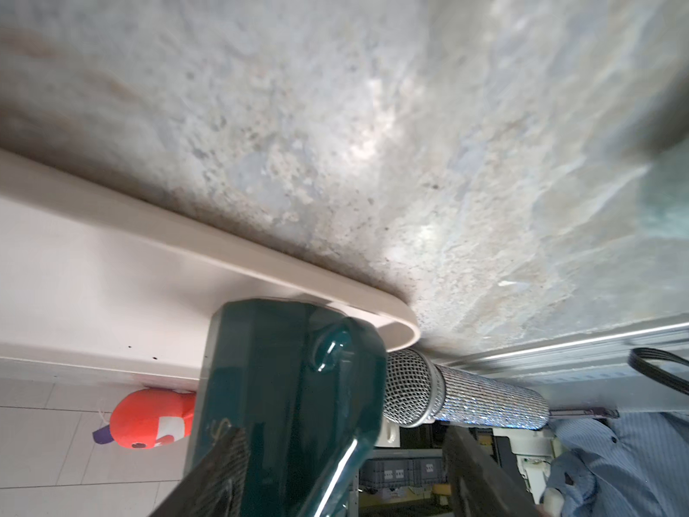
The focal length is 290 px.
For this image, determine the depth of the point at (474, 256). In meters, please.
Looks like 0.107 m.
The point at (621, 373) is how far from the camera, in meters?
Looks like 0.236 m.
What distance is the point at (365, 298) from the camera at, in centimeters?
Roughly 11.3 cm from the viewpoint.
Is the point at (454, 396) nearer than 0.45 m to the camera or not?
yes
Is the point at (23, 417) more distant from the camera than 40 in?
no
